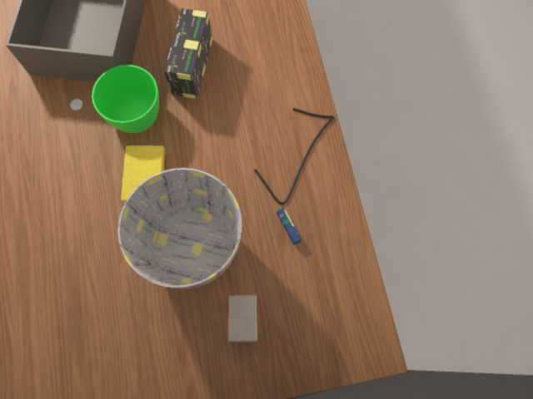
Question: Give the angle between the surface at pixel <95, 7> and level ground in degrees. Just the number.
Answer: 0

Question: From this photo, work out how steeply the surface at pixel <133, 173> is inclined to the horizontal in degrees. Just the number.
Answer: 0

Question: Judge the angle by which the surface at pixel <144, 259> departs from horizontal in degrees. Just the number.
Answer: 79

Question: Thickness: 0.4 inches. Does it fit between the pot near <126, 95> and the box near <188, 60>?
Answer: yes

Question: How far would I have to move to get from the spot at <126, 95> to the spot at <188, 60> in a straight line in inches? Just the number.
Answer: 5.5

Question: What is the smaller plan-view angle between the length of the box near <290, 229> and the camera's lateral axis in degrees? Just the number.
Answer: 62

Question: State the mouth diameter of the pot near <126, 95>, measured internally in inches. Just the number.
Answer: 3.9

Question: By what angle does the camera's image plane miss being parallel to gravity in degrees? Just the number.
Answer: 72

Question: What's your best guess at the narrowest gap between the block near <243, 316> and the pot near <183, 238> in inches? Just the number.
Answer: 1.2

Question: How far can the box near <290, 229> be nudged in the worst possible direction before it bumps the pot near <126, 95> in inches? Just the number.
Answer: 10.0

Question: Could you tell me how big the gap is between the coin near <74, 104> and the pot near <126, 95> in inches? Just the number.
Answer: 2.0

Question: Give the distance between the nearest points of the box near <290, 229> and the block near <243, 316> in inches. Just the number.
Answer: 4.0

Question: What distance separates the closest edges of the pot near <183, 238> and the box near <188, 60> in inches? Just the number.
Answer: 7.3

